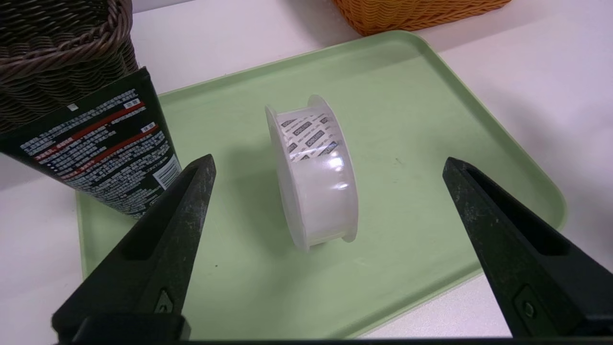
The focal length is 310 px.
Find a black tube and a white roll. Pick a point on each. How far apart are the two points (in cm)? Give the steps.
Black tube: pixel (100, 153), depth ≈ 17.3 cm
White roll: pixel (314, 177), depth ≈ 17.1 cm
Offset across the image ≈ 12.1 cm
Depth offset = 17.3 - 17.1 = 0.2 cm
Total distance = √(offset across the image² + depth offset²) = √(12.1² + 0.2²) = 12.1 cm
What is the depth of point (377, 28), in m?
0.353
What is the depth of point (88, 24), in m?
0.354
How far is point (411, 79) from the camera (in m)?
0.339
